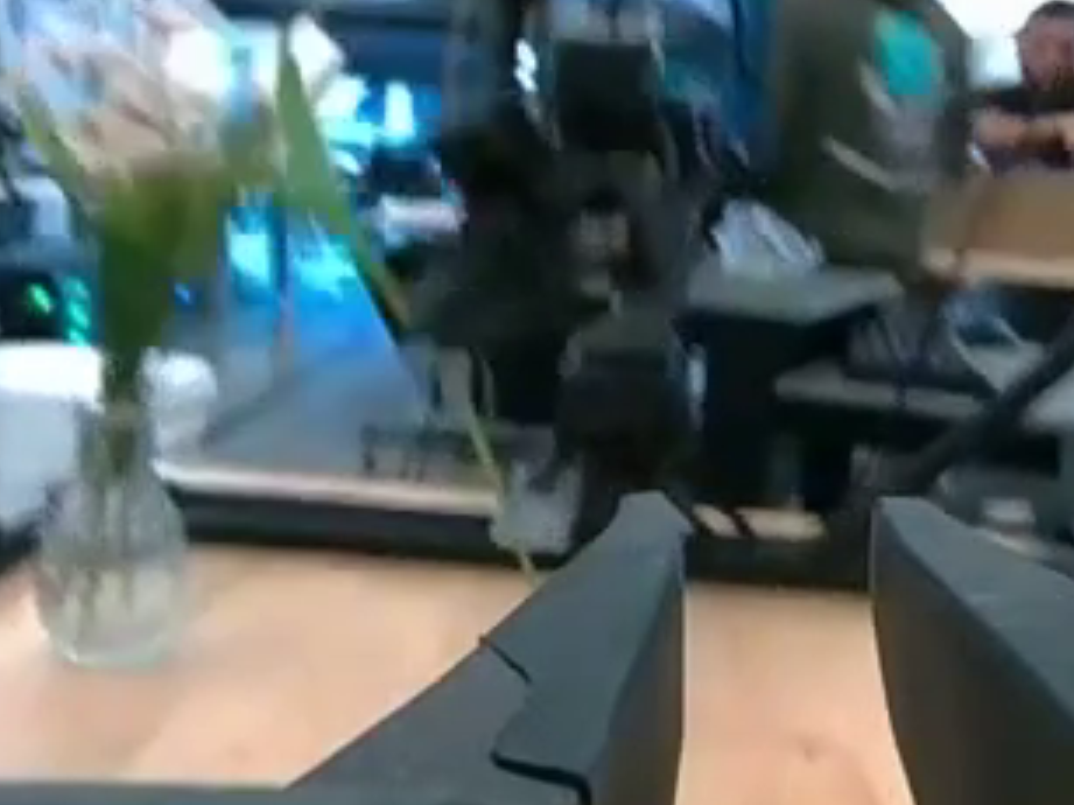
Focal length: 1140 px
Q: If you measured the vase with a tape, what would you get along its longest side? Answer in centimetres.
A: about 13 centimeters
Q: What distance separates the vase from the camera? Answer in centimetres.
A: about 56 centimeters
